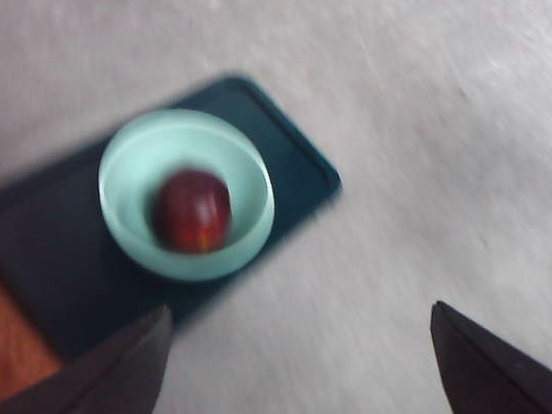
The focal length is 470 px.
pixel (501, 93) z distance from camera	59.2 cm
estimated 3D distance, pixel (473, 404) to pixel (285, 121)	39.0 cm
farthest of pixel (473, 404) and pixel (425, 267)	Pixel (425, 267)
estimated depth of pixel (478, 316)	43.1 cm
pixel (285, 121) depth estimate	46.4 cm
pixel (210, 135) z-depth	38.2 cm
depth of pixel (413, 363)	39.2 cm
